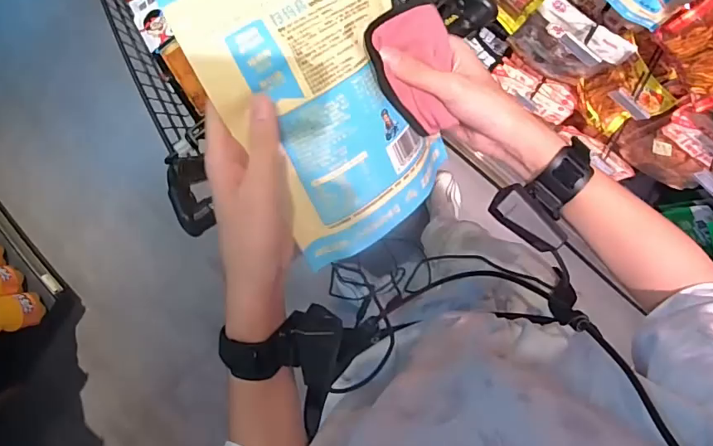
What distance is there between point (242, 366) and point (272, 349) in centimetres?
2.8

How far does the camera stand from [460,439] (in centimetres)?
33.1

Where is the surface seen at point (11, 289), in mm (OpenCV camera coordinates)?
(-1016, 237, 1248)

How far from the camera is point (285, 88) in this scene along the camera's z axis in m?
0.348

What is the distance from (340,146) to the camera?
37.7 cm

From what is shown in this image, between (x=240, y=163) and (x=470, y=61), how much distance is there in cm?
21.3

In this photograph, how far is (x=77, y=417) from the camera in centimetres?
153.2

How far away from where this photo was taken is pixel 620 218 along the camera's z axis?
1.260 feet

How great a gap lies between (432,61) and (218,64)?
0.175 m

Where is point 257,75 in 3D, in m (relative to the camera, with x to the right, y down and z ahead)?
(-0.070, -0.100, 0.338)

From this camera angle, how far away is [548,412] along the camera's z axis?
31.6 centimetres

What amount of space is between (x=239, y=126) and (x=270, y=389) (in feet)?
0.684

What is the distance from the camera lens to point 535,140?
1.319 ft

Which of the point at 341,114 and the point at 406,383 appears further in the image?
the point at 406,383

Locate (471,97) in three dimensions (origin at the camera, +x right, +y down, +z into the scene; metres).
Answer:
(0.093, -0.101, 0.396)

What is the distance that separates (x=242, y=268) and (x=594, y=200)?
0.283m

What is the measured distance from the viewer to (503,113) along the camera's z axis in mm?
398

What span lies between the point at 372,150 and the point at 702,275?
11.89 inches

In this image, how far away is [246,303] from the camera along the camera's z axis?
351mm
